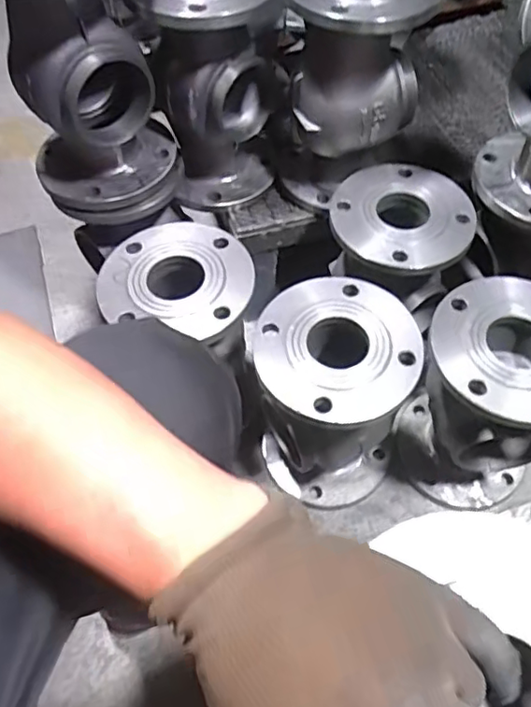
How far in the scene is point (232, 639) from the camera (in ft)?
0.81

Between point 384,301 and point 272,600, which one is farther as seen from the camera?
point 384,301

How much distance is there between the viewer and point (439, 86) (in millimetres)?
991

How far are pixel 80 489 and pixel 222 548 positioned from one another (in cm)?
6.9

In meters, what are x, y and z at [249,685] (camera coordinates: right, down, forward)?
(-0.006, 0.130, 0.244)

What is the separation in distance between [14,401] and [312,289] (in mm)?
421

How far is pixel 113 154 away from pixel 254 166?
23.3 cm

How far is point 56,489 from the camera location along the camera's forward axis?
272mm

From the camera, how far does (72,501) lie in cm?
26.9

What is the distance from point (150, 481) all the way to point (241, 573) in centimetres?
6.1

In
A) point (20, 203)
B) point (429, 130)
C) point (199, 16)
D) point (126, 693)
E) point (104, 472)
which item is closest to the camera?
point (104, 472)

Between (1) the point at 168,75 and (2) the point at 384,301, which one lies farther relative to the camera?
(1) the point at 168,75

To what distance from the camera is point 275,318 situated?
642 millimetres

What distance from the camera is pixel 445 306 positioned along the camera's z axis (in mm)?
643

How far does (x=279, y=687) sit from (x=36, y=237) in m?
1.00

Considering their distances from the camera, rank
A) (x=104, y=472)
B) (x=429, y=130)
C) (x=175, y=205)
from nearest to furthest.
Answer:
1. (x=104, y=472)
2. (x=175, y=205)
3. (x=429, y=130)

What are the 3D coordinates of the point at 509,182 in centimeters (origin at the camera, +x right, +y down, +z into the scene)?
(30.6, -21.4, 72.2)

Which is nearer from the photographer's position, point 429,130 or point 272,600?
point 272,600

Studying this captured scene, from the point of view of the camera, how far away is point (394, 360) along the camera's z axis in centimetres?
60.5

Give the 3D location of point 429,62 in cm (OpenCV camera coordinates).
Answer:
(29.6, -52.8, 103.3)

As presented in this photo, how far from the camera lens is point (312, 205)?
0.81 metres

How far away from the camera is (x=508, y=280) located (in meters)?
0.64

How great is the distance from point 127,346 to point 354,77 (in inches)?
19.25
